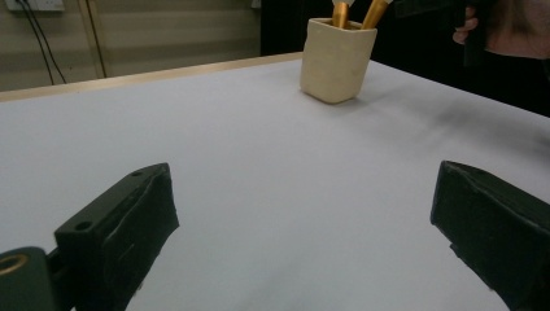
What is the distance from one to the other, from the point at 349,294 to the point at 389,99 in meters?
0.38

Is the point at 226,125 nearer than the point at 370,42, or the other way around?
the point at 226,125

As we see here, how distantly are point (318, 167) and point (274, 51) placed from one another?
1280mm

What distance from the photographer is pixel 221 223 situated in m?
0.22

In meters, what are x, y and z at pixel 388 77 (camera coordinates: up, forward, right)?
(0.165, 0.586, 0.236)

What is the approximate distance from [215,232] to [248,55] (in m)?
1.85

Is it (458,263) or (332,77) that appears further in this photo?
(332,77)

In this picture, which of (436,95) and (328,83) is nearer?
(328,83)

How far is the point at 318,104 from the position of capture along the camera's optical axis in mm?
432

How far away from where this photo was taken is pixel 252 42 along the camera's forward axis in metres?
1.88

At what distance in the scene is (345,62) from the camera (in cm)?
39.2

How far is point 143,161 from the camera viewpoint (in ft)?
0.90

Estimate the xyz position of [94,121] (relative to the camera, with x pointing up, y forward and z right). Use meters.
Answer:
(0.040, 0.324, -0.210)

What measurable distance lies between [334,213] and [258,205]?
0.214 ft

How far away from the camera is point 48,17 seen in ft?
3.69

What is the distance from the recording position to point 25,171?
0.800 feet

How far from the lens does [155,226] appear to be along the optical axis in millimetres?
79

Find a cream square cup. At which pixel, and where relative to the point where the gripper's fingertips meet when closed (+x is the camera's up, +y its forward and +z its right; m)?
[336, 60], offset (0.141, 0.278, 0.076)
